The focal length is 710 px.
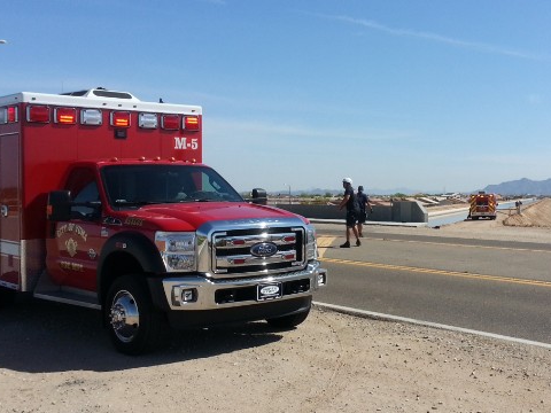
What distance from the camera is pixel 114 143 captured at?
30.5 ft

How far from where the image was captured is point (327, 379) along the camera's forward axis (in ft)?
21.1

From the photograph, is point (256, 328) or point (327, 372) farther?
point (256, 328)

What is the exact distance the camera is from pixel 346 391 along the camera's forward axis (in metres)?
6.06

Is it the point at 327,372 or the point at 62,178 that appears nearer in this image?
the point at 327,372

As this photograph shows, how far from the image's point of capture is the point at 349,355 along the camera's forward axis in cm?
732

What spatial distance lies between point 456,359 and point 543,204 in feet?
250

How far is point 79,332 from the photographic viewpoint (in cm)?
856

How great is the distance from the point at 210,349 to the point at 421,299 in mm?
4332

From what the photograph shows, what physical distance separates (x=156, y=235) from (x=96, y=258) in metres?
1.22

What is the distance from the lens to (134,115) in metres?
9.50

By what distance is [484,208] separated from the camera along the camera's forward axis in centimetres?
4891

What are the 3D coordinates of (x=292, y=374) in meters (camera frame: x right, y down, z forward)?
(0.16, 1.57, 6.60)

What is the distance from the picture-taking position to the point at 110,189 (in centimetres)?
812

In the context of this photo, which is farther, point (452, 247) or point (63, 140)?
point (452, 247)

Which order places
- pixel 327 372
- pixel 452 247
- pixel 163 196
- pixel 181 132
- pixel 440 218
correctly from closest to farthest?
pixel 327 372 → pixel 163 196 → pixel 181 132 → pixel 452 247 → pixel 440 218

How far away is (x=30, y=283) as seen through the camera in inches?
344

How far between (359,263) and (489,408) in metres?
9.74

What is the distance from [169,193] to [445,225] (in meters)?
30.5

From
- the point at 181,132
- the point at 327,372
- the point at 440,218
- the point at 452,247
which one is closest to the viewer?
the point at 327,372

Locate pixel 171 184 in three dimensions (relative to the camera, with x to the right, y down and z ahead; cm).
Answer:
(-128, -28, 868)

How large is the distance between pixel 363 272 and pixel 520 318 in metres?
4.83

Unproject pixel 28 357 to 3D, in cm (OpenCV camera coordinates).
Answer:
(-259, 158, 740)
